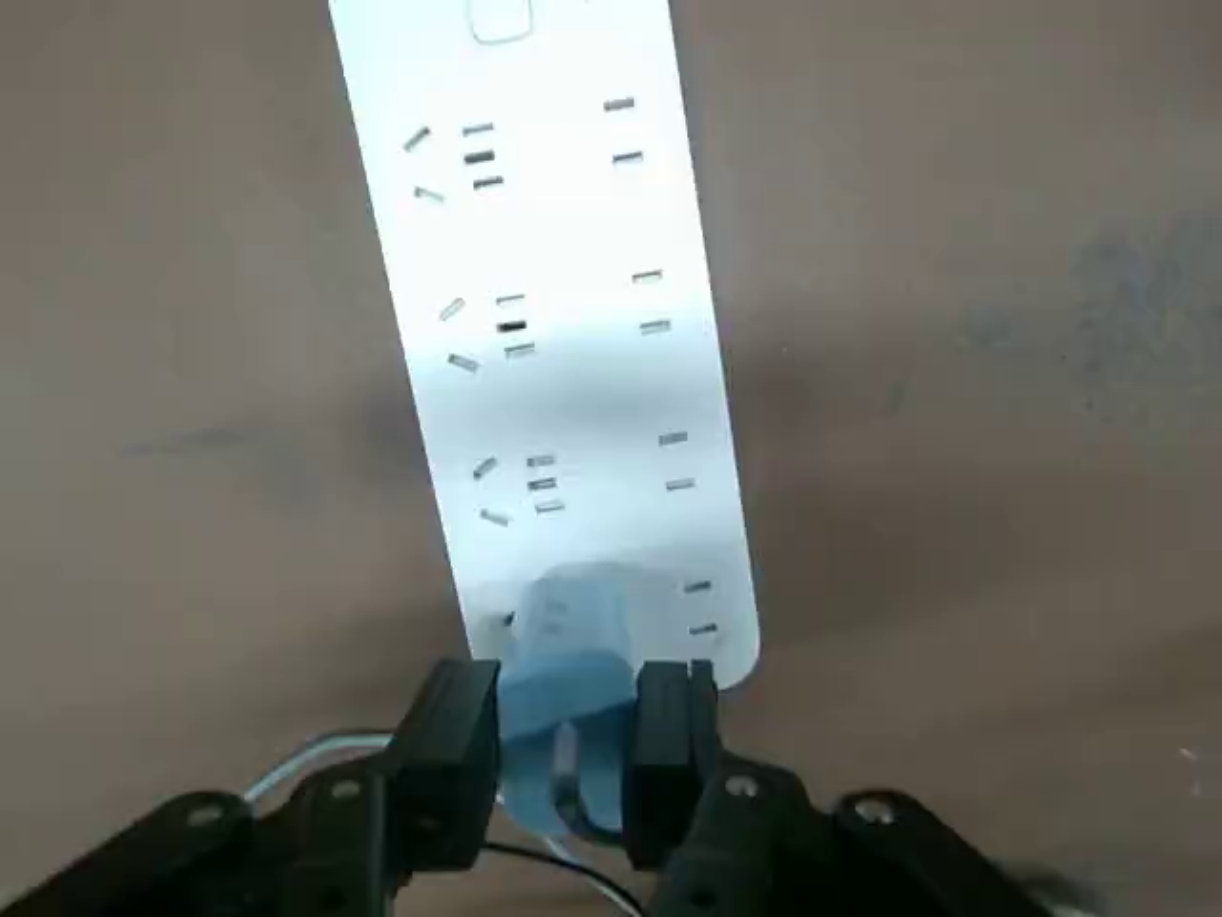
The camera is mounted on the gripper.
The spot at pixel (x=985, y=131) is 0 cm above the work surface.
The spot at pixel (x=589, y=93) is 2 cm above the work surface.
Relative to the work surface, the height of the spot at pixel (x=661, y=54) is 2 cm.
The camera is 22 cm above the work surface.
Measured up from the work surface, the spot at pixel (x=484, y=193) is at 2 cm.
